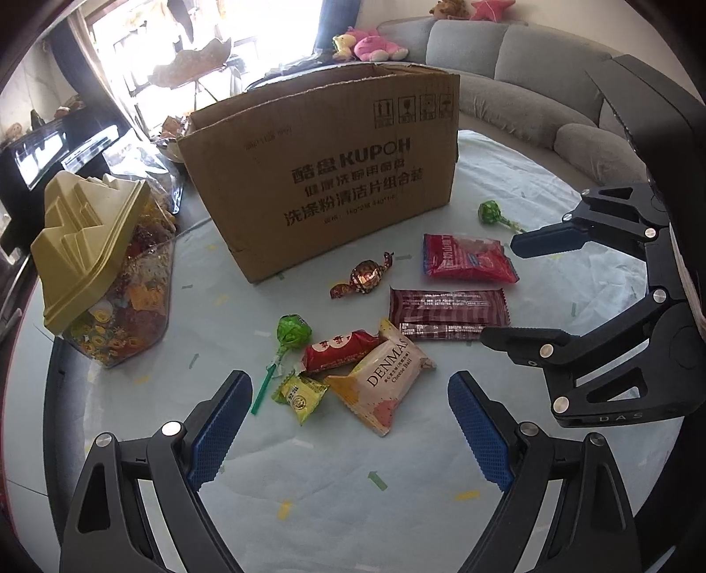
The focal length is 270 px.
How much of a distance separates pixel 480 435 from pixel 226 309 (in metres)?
0.22

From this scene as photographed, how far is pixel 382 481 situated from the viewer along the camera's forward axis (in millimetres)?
136

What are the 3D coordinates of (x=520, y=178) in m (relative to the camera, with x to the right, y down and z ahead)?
(0.244, -0.174, 0.305)

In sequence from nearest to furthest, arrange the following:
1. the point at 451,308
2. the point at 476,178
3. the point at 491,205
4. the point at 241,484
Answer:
the point at 241,484
the point at 451,308
the point at 491,205
the point at 476,178

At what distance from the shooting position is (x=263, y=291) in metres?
0.24

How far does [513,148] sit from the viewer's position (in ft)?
2.55

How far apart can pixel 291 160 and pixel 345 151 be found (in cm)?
4.2

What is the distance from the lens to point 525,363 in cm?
10.9

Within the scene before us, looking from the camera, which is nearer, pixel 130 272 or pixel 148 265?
pixel 130 272

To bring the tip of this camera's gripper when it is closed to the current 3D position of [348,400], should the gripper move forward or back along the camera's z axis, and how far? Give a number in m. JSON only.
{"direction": "forward", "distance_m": 0.028}

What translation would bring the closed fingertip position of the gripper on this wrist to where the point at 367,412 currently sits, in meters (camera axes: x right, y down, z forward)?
(0.011, 0.034, 0.023)

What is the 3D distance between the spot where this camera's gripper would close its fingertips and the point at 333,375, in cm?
3.3

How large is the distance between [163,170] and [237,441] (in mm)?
502

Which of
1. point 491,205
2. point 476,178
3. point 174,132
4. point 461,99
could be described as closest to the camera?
point 491,205

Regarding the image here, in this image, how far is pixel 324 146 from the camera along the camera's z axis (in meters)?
0.17

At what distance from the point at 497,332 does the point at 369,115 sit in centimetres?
16.8

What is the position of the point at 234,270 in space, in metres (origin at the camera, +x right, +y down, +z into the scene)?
(-0.118, -0.030, 0.259)

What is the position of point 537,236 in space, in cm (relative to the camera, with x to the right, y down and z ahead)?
(11.8, -4.0, 13.8)

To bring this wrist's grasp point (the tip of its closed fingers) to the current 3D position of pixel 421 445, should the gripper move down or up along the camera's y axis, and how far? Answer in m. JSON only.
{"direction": "down", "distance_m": 0.055}

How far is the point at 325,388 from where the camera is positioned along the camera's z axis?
15.9 cm

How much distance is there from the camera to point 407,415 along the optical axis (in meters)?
0.16

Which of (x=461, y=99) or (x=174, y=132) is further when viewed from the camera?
(x=461, y=99)

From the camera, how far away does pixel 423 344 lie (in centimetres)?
18.7

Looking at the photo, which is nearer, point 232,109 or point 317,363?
point 317,363

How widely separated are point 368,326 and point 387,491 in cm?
11.8

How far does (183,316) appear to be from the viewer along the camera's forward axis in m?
0.23

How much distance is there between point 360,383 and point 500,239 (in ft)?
0.66
